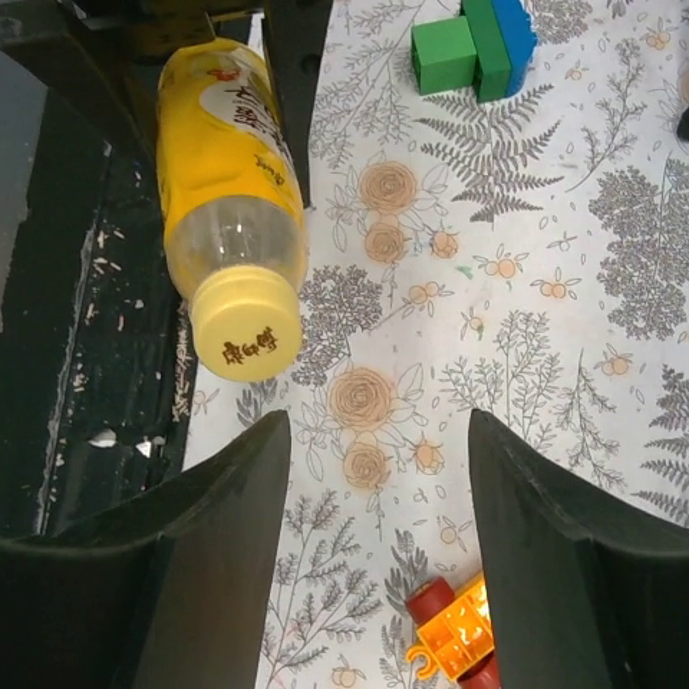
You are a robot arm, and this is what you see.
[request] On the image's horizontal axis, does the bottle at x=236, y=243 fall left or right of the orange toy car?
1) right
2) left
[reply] 2) left
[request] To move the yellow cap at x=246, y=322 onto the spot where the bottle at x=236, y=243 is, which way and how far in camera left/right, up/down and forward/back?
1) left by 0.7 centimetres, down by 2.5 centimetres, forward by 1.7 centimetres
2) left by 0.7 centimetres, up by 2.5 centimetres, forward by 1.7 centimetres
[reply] 2) left by 0.7 centimetres, up by 2.5 centimetres, forward by 1.7 centimetres
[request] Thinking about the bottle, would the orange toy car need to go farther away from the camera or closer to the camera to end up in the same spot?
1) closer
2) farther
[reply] 1) closer
